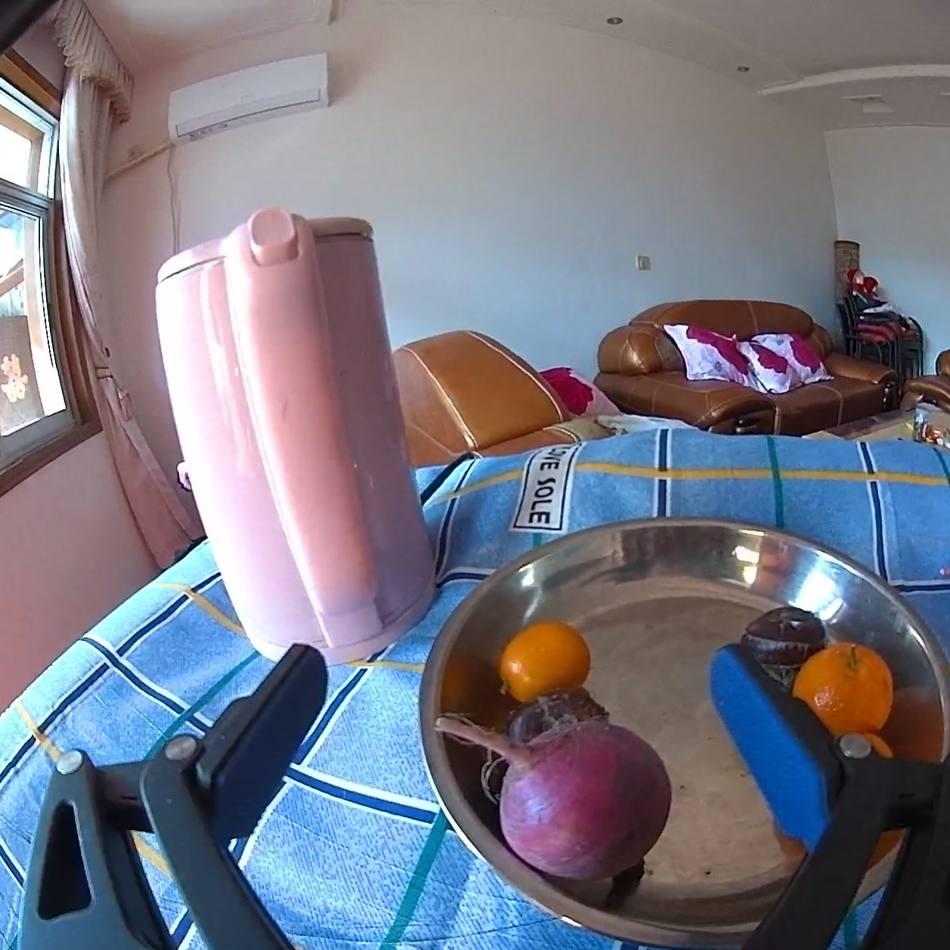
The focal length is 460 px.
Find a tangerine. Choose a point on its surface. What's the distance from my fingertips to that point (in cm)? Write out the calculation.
Where the fingertips would meet: pixel (516, 637), depth ≈ 13.1 cm
Tangerine: pixel (549, 656), depth ≈ 18.8 cm
Ahead = object depth - fingertip depth = 18.8 - 13.1 = 5.7 cm
Right of the fingertips ≈ 1.4 cm
Down from the fingertips ≈ 2.4 cm
Distance = sqrt(ahead^2 + right^2 + down^2) = sqrt(5.7^2 + 1.4^2 + 2.4^2) = 6.3 cm
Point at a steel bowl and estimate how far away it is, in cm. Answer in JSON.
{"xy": [657, 595], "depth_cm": 25.3}
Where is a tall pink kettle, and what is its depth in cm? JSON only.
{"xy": [275, 349], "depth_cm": 12.0}
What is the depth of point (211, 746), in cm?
6.1
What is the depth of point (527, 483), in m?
0.314
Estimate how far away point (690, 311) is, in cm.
239.4
